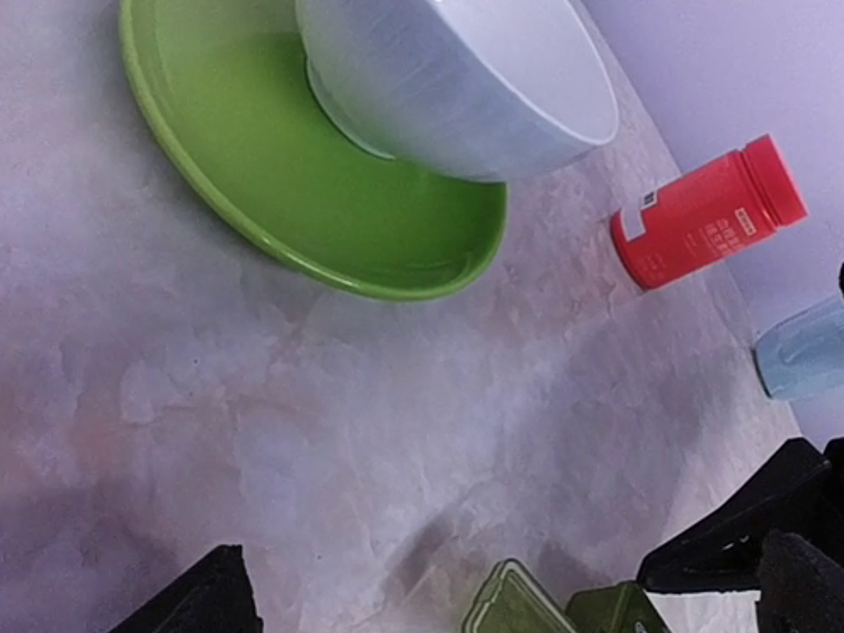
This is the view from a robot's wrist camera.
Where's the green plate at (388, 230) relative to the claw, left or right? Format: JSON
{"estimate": "left"}
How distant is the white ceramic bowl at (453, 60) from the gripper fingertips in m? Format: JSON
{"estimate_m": 0.107}
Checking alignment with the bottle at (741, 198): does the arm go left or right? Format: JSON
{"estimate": "right"}
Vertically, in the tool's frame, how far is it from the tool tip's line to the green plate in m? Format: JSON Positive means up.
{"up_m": 0.022}
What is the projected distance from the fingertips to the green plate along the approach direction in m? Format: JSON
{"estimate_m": 0.107}
